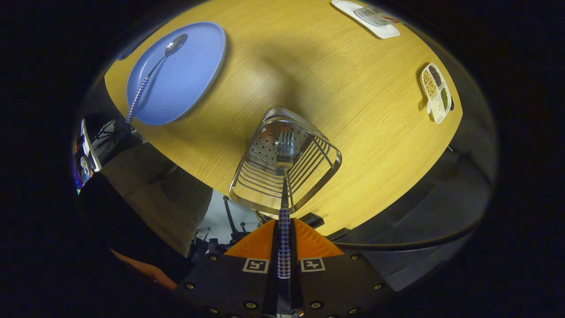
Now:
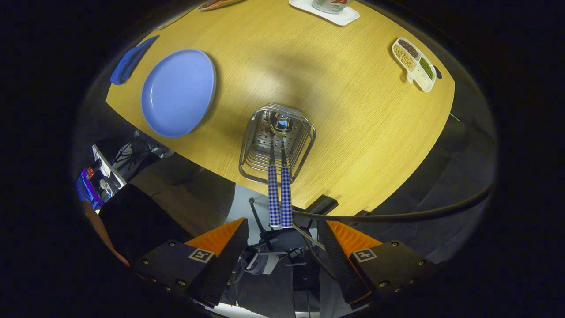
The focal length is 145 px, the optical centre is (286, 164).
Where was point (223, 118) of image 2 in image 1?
[214, 112]
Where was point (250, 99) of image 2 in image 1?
[254, 96]
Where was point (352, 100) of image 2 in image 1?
[369, 120]
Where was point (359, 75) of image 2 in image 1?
[383, 95]
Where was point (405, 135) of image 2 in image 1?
[405, 163]
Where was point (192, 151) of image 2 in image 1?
[170, 146]
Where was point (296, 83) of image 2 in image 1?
[315, 88]
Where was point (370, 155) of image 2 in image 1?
[367, 179]
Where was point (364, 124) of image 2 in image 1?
[372, 147]
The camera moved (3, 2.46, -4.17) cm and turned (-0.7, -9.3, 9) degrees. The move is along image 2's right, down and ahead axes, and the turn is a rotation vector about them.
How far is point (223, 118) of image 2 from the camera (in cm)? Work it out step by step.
Same point in image 1: (214, 112)
Lens distortion: too large to triangulate
Depth by eye ≈ 23.6 cm
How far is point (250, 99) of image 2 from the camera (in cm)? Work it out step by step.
Same point in image 1: (254, 96)
Lens distortion: too large to triangulate
Depth by eye ≈ 21.7 cm
